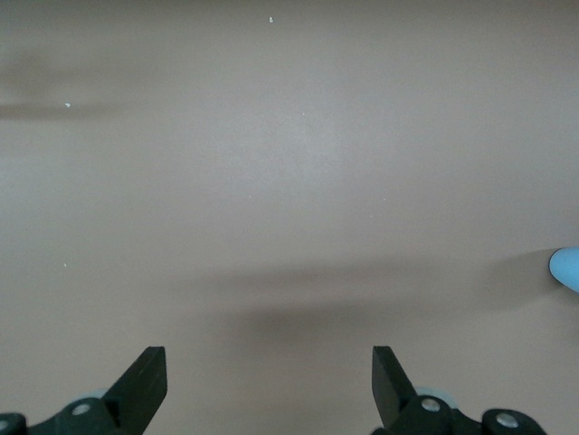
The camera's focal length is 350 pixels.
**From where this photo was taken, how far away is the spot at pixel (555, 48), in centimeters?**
around 51.3 cm

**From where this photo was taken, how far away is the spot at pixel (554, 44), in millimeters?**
around 512 mm

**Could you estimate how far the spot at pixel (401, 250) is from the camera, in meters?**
around 0.543 m

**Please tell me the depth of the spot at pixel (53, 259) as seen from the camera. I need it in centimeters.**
around 55.6 cm

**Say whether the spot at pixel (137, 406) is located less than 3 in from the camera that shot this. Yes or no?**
no

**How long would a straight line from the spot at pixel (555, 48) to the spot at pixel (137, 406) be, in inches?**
around 26.4 in

